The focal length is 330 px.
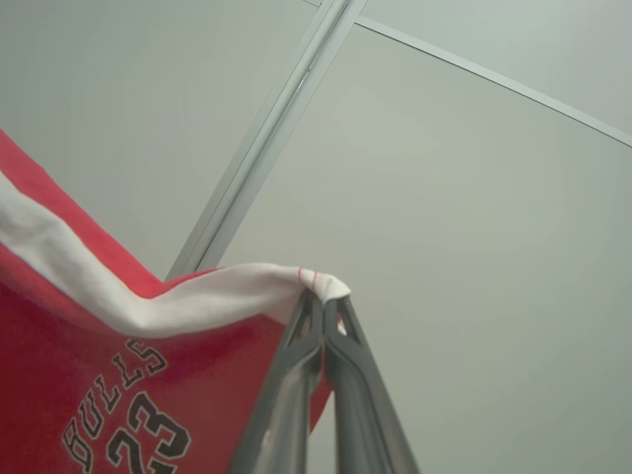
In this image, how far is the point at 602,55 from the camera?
1.866 ft

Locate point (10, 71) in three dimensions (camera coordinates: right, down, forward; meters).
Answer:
(-0.598, -0.325, 0.641)

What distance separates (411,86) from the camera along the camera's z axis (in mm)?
599

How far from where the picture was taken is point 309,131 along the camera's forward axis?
1.959 ft

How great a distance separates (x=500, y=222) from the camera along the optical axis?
55.2cm

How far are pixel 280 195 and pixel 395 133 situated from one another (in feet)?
0.753

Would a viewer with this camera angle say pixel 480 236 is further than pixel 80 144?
No

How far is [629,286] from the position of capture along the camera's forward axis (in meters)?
0.519

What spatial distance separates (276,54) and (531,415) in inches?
30.09

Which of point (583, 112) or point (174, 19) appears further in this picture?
point (174, 19)

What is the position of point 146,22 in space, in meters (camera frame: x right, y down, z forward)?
(-0.325, -0.411, 0.648)

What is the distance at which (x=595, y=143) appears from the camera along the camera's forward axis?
560 mm

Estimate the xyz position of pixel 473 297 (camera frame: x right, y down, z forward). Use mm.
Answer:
(263, 101, 534)

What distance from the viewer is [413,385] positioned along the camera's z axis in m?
0.513

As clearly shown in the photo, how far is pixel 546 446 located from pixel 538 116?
55.3 cm

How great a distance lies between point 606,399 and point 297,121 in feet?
2.287

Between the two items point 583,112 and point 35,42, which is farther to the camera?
point 35,42

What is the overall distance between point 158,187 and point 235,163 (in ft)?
0.474

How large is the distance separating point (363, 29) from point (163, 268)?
56.0 cm

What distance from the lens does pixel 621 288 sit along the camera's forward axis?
1.704ft

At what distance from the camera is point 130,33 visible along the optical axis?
0.646 m
